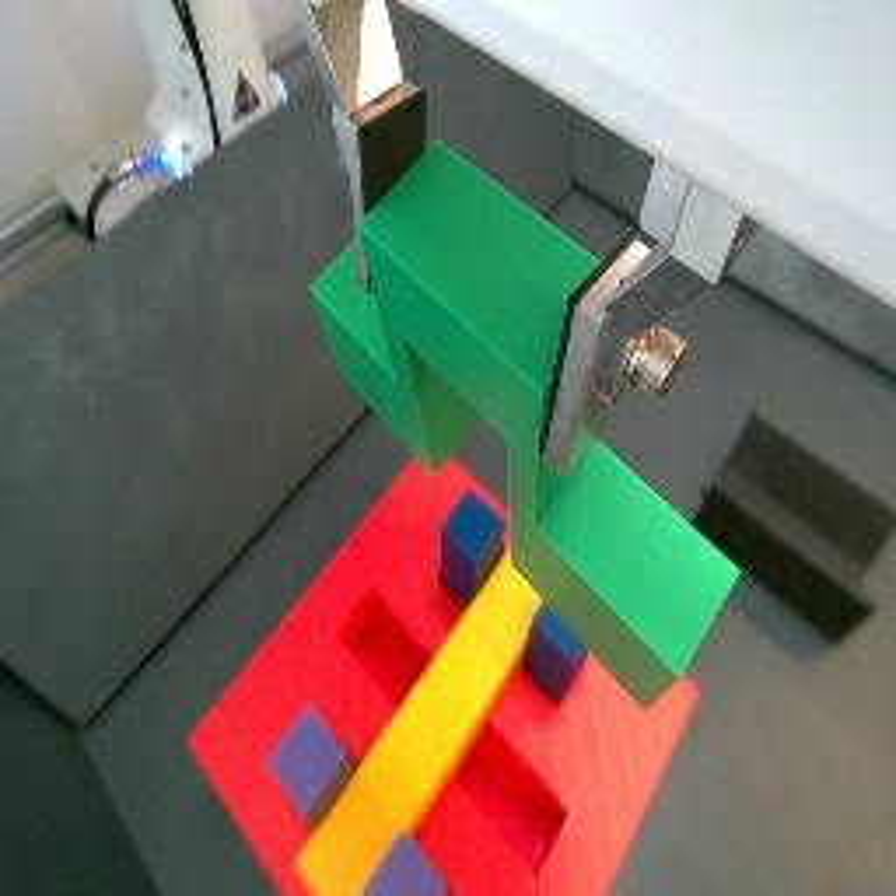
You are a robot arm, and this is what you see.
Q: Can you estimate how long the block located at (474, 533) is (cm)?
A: 5.3
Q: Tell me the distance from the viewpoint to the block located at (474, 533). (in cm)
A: 33.5
